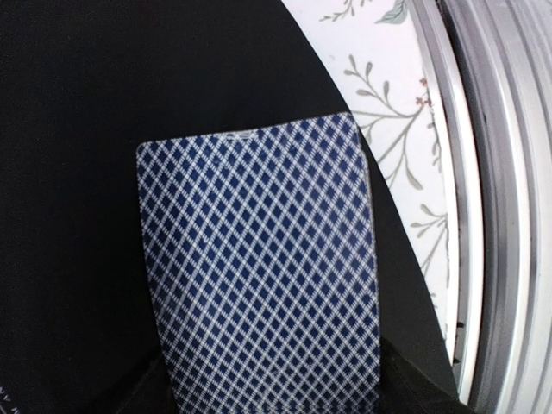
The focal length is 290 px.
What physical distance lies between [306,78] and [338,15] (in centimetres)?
3.9

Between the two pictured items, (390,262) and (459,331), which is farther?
(459,331)

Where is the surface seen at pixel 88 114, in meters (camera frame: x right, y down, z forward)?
(-0.081, -0.039, 0.107)

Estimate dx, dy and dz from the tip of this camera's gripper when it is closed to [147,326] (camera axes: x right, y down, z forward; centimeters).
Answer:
(-5.1, -0.2, 1.0)

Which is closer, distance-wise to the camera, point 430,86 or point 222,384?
point 222,384

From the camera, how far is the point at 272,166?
7.4 centimetres

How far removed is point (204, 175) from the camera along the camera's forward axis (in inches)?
2.93

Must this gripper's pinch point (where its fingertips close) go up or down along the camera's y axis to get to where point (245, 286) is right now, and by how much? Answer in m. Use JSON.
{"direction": "up", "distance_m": 0.031}

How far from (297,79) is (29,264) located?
146 mm

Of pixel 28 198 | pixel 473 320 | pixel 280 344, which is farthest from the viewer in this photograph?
pixel 473 320

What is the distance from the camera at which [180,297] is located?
0.239 feet

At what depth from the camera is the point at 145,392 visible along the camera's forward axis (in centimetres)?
6.1

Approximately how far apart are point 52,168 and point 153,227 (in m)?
0.077

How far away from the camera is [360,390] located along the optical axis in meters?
0.069

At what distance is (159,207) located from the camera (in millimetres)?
74

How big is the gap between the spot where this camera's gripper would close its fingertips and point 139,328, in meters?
0.056

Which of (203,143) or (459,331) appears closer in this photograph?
(203,143)

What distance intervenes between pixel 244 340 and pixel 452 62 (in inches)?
6.63

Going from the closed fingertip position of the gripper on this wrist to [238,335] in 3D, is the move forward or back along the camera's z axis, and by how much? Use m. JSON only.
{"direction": "back", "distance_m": 0.022}

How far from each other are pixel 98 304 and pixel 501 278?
0.195m

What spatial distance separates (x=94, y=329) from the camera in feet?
0.337

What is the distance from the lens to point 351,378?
0.069m

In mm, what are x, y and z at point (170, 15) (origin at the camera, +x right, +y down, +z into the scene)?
(-47, -86, 110)

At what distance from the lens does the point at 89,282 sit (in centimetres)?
10.4

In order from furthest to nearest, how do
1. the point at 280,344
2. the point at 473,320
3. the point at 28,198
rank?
the point at 473,320 → the point at 28,198 → the point at 280,344

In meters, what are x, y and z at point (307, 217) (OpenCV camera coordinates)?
(0.008, 0.004, 0.072)
